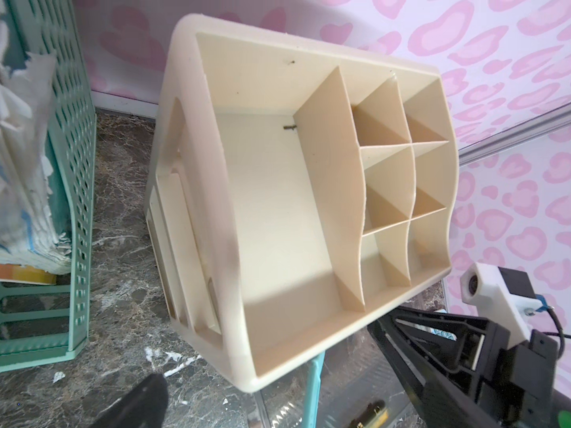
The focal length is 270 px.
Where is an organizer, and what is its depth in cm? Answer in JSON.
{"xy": [301, 182], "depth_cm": 19.3}
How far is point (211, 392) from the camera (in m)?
0.35
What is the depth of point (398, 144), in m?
0.17
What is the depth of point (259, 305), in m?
0.16
